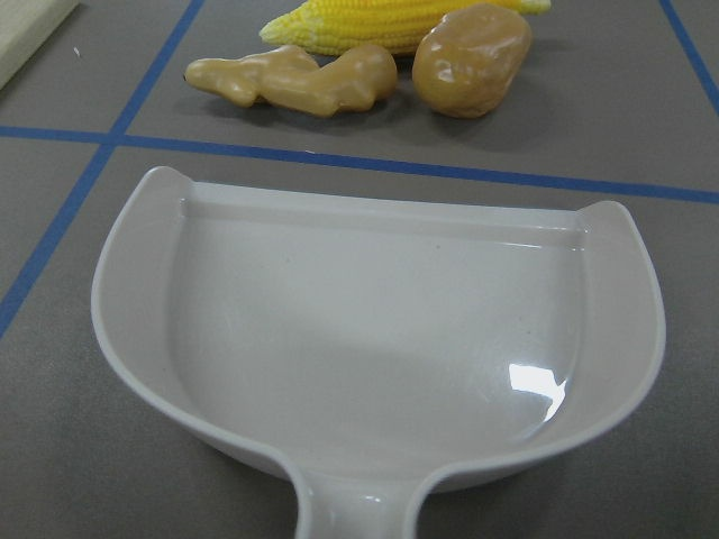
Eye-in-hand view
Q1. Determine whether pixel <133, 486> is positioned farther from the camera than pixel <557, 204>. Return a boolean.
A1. false

